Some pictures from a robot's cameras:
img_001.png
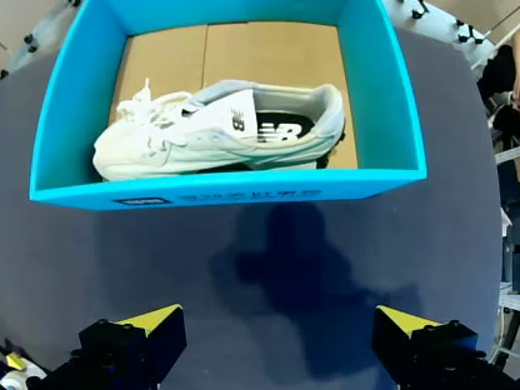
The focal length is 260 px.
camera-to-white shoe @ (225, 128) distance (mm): 229
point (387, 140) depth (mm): 253
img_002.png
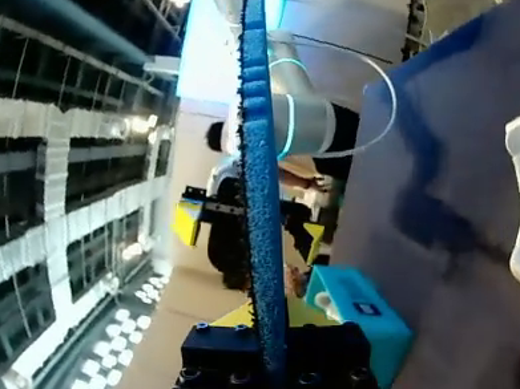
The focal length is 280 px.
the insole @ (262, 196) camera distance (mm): 65
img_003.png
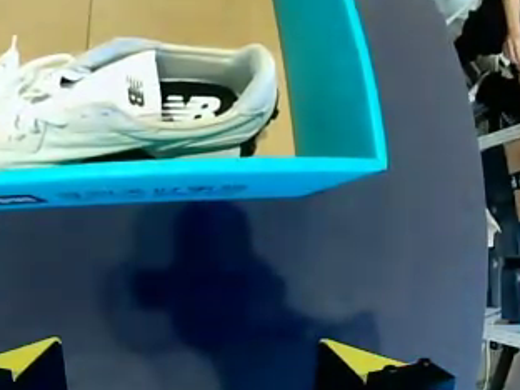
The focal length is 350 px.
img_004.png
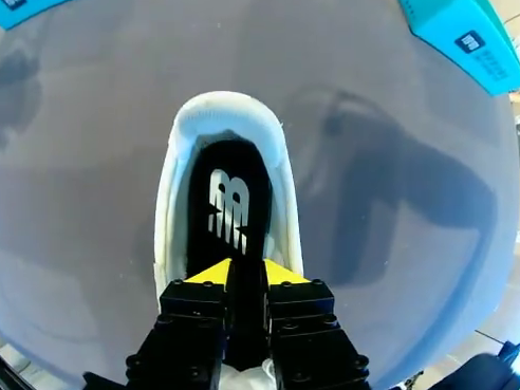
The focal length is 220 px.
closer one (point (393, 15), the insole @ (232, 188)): insole @ (232, 188)
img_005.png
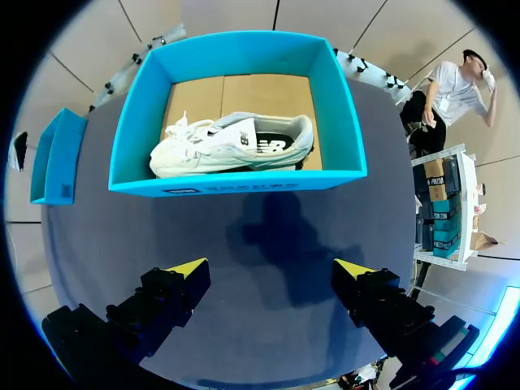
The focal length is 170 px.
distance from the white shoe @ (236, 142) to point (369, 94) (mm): 444
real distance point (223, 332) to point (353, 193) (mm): 442
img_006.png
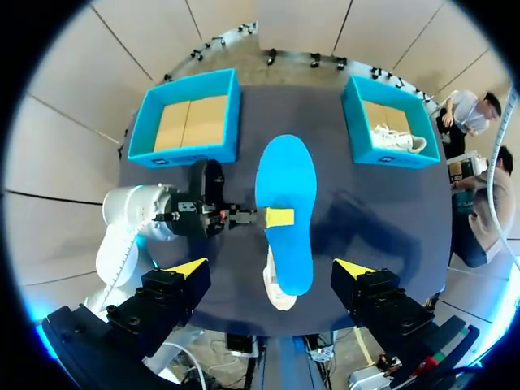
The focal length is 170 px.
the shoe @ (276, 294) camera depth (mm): 443
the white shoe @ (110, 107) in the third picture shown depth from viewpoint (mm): 202
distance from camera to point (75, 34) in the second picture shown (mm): 3815
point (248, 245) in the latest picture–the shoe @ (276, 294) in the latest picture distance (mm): 178
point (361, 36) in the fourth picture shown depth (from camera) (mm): 209
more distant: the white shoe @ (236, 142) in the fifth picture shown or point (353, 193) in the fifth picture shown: point (353, 193) in the fifth picture shown
